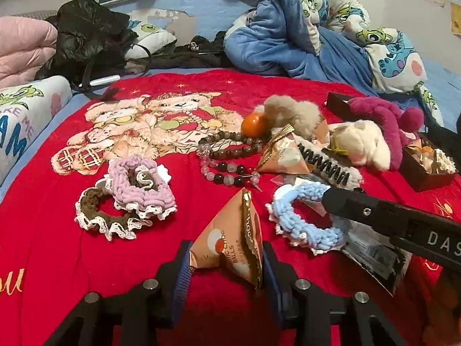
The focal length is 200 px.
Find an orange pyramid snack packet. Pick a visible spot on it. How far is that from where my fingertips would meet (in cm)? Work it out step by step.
Where the fingertips would meet: pixel (224, 244), depth: about 13.1 cm
Orange pyramid snack packet: pixel (230, 241), depth: about 11.2 cm
Ahead = object depth - fingertip depth = 11.2 - 13.1 = -1.9 cm
Right of the fingertips: about 0.3 cm
Down from the fingertips: about -0.7 cm
Total distance = sqrt(ahead^2 + right^2 + down^2) = sqrt((-1.9)^2 + 0.3^2 + (-0.7)^2) = 2.0 cm
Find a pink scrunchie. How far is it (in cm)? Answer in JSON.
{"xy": [140, 180], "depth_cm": 15.0}
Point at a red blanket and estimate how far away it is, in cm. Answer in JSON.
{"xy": [58, 237], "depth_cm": 12.2}
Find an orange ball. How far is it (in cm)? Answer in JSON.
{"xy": [253, 124], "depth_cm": 24.8}
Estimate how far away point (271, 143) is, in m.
0.20
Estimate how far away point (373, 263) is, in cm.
12.0
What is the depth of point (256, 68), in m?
0.66
